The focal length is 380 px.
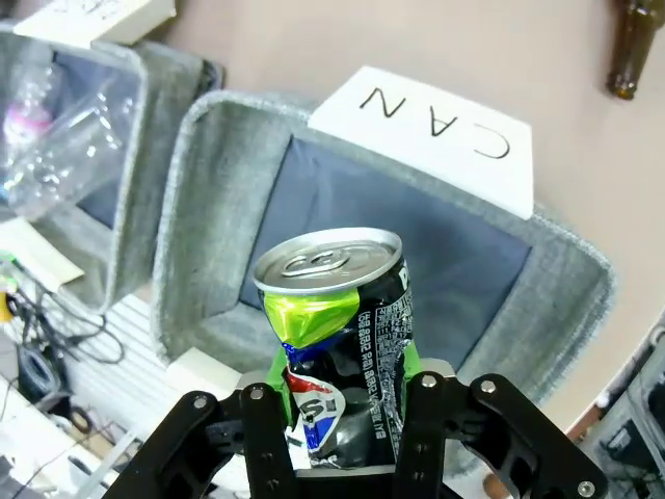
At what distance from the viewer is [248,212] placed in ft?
0.99

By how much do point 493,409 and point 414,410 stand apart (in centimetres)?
2.2

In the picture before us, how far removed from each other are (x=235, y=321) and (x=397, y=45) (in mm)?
275

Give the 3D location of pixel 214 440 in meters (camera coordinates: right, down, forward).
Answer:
(-0.034, 0.053, 0.097)

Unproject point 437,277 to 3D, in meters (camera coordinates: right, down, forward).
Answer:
(0.085, 0.017, 0.300)

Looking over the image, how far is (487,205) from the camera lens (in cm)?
26.9

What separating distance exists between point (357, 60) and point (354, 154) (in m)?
0.07

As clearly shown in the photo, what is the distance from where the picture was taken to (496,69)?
9.74 inches

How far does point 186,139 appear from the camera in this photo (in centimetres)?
20.8

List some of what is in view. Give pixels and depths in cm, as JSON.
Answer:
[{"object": "can", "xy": [338, 333], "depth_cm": 11.7}]

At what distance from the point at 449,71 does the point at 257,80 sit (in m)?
0.15

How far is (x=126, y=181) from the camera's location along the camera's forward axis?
0.753ft

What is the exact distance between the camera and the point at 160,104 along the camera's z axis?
0.22 metres

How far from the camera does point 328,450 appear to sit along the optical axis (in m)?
0.12

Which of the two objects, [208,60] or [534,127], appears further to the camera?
[208,60]

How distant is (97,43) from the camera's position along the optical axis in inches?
7.85

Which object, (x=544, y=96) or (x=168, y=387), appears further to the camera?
(x=168, y=387)

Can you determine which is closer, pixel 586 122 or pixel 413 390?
pixel 413 390
